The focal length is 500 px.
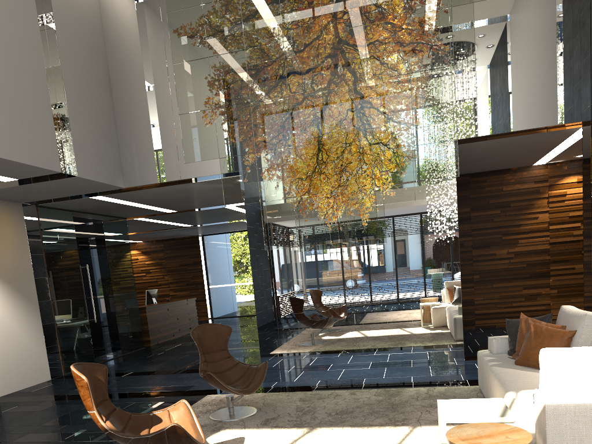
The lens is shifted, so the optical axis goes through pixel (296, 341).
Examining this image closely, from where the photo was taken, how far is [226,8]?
566cm

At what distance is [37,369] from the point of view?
7819mm

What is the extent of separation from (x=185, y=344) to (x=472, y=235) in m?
6.26

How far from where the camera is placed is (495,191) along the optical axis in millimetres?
8833

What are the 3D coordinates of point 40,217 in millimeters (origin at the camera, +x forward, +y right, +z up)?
(8067, -4140, 2018)

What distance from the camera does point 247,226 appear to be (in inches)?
274

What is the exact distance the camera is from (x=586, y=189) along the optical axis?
612cm

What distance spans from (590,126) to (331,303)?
12.2 ft

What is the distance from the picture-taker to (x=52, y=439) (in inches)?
190

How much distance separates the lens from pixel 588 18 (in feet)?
18.6

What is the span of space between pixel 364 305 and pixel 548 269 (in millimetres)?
4209

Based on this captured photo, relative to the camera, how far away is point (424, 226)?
6.43 meters

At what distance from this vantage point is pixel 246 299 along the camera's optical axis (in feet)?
54.8

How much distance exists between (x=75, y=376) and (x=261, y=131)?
3894 mm

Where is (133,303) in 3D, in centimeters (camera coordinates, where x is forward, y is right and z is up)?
(1061, -345, 81)

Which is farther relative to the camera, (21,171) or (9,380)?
(9,380)

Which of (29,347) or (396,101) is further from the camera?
(29,347)

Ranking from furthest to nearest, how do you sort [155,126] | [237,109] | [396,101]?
[155,126], [237,109], [396,101]

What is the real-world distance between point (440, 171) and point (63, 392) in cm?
569

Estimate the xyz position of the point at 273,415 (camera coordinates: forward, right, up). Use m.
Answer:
(4.89, -0.22, -0.72)

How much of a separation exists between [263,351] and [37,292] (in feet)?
12.5

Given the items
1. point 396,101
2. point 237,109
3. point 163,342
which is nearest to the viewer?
point 396,101

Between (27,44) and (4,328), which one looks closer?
(27,44)
